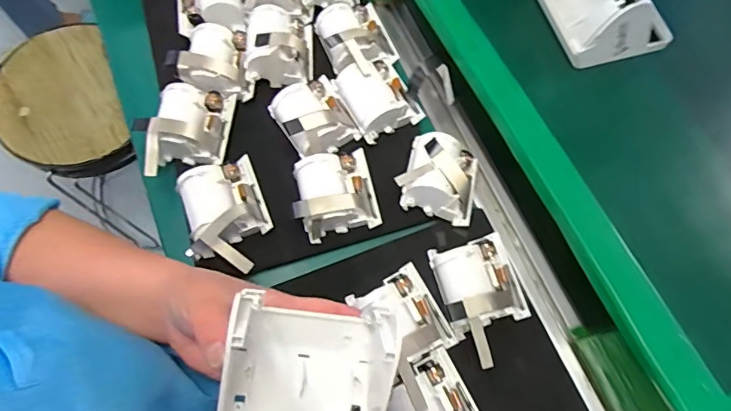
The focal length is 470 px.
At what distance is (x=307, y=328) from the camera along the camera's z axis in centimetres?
30.4

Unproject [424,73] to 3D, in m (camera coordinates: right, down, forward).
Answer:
(0.056, -0.125, 0.446)

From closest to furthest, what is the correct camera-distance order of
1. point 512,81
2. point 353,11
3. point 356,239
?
1. point 512,81
2. point 356,239
3. point 353,11

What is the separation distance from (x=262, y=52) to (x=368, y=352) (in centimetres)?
30.9

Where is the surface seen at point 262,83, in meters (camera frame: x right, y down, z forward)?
(-0.109, -0.129, 0.498)

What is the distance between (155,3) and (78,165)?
0.389 metres

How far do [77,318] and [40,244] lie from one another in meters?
0.088

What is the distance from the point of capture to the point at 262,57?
1.540 feet

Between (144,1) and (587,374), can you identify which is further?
(144,1)

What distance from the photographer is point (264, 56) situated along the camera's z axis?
0.468 meters

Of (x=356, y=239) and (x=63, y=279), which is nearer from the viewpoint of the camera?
(x=63, y=279)

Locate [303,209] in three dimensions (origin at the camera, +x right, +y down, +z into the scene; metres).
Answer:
(-0.054, 0.003, 0.414)

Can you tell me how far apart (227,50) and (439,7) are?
0.722 feet

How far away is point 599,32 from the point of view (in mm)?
374

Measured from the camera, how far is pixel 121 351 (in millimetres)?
296

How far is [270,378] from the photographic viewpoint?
28.9cm

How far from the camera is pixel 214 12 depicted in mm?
501

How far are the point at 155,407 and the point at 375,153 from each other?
0.966ft

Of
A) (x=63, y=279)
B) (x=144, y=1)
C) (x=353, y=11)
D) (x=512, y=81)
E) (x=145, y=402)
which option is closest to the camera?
(x=145, y=402)

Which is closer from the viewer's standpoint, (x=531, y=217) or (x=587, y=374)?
(x=587, y=374)

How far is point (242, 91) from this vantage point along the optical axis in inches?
19.24

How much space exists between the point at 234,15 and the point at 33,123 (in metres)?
0.542

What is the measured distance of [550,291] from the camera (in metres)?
0.483
